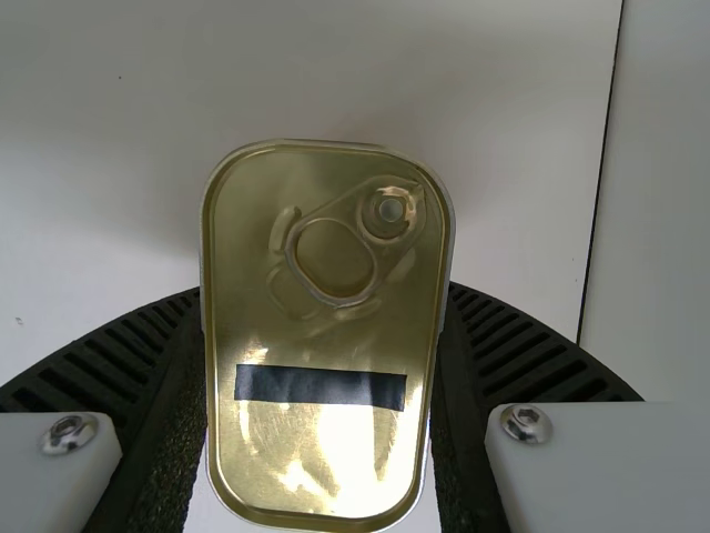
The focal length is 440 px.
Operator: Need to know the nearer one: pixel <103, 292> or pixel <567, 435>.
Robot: pixel <567, 435>
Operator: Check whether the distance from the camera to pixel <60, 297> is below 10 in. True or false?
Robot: true
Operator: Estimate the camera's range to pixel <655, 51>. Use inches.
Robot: 6.1 in
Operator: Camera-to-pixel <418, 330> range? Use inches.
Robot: 3.8 in
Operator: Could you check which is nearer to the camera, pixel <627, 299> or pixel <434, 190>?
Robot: pixel <434, 190>
